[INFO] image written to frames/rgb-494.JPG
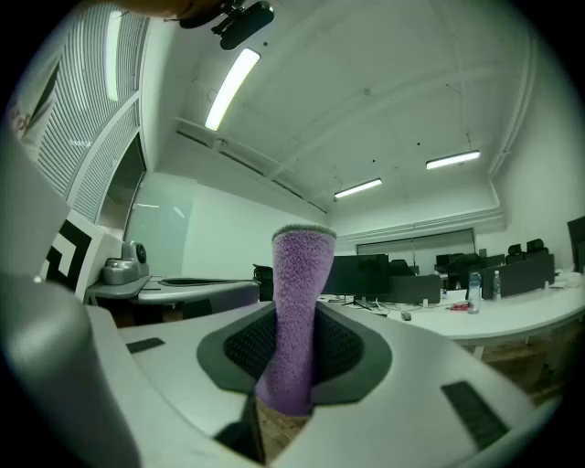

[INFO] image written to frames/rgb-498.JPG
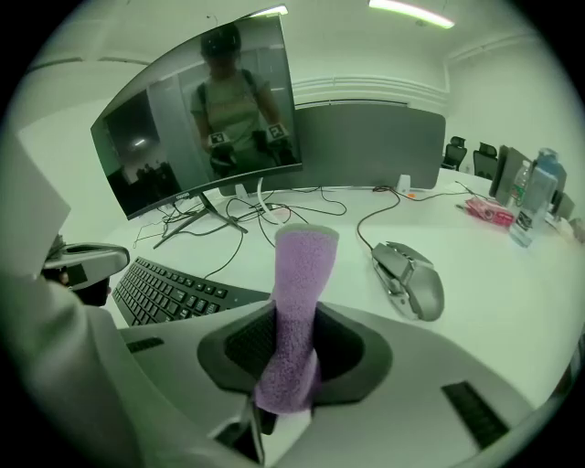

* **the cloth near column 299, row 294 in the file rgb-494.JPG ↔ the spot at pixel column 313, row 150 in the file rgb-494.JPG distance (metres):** 3.25
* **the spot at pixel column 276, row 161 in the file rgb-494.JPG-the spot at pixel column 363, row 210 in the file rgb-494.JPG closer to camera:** spot at pixel column 276, row 161 in the file rgb-494.JPG
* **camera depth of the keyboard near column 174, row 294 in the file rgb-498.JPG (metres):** 0.15
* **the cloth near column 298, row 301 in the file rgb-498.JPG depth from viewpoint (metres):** 0.09
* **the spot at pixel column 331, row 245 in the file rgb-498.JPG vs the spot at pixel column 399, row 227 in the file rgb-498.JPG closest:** spot at pixel column 331, row 245 in the file rgb-498.JPG
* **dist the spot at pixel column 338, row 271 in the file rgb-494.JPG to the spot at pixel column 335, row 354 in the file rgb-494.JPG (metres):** 1.24
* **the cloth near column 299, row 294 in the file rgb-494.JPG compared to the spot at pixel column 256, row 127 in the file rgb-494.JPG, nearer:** cloth near column 299, row 294 in the file rgb-494.JPG
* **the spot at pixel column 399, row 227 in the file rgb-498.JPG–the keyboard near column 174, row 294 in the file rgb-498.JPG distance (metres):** 0.40
